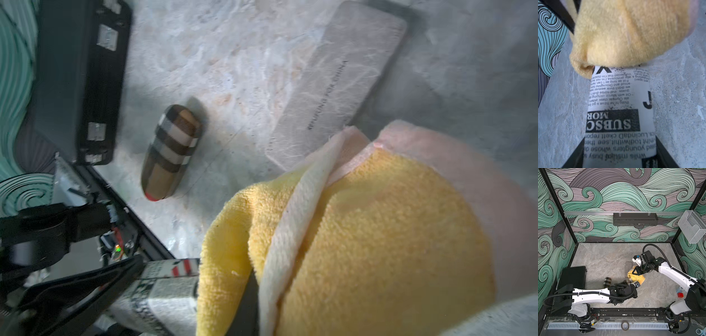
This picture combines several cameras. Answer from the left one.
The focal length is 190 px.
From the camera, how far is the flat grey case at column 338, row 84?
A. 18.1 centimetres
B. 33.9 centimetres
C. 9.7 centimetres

A

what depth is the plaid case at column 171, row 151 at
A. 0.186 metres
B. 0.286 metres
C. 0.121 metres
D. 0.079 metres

B

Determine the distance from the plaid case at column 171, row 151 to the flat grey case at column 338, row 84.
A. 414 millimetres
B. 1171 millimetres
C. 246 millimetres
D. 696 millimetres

C

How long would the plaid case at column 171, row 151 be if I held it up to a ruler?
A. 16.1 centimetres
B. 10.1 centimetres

A

